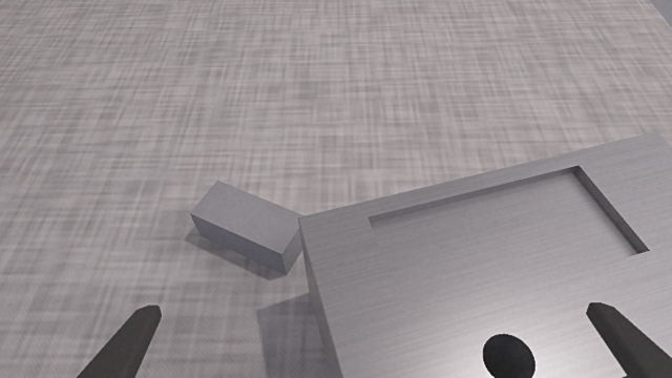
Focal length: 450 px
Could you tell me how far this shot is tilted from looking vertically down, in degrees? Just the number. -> 38
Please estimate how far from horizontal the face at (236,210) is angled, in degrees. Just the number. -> 0
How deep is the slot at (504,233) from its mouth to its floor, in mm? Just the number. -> 5
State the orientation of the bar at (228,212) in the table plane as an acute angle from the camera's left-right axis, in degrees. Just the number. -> 27
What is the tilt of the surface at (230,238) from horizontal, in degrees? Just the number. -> 90
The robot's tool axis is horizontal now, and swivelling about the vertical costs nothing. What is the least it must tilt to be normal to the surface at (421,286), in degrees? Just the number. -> 90
